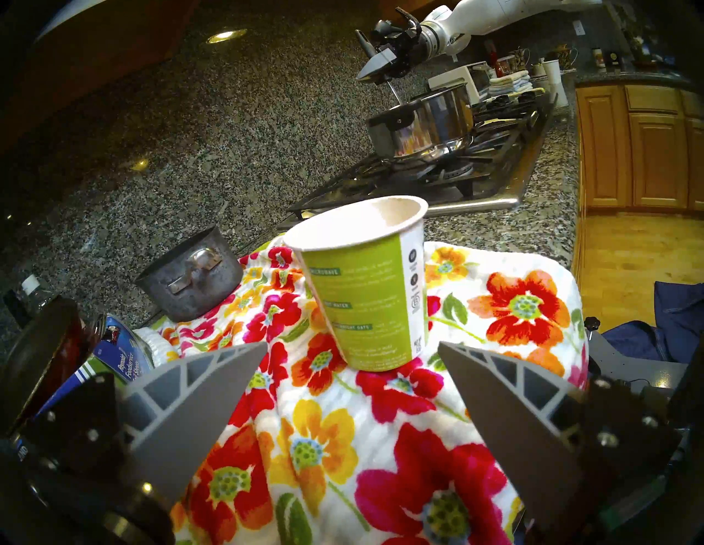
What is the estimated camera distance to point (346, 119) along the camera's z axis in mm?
838

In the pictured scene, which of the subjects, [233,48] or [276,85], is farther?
[276,85]

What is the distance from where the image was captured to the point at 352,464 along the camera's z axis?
13.4cm

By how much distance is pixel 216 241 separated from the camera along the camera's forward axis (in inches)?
15.94

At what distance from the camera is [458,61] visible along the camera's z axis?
139.7 centimetres

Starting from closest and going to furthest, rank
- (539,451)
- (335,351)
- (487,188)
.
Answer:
(539,451)
(335,351)
(487,188)

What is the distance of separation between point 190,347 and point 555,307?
0.353m

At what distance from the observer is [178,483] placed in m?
0.062

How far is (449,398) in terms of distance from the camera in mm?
140

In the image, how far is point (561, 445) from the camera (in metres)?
0.049

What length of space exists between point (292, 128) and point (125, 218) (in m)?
0.474

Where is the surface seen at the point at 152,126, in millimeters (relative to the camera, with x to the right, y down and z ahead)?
(-408, -304, 472)

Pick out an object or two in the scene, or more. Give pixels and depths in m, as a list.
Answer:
- cup (365,288): 0.137 m

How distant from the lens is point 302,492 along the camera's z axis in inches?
5.00

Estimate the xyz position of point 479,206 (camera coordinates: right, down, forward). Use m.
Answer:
(0.155, -0.081, 0.313)

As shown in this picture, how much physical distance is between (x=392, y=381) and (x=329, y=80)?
915 millimetres

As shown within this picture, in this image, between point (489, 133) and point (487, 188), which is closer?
point (487, 188)

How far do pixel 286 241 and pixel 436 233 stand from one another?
8.63 inches
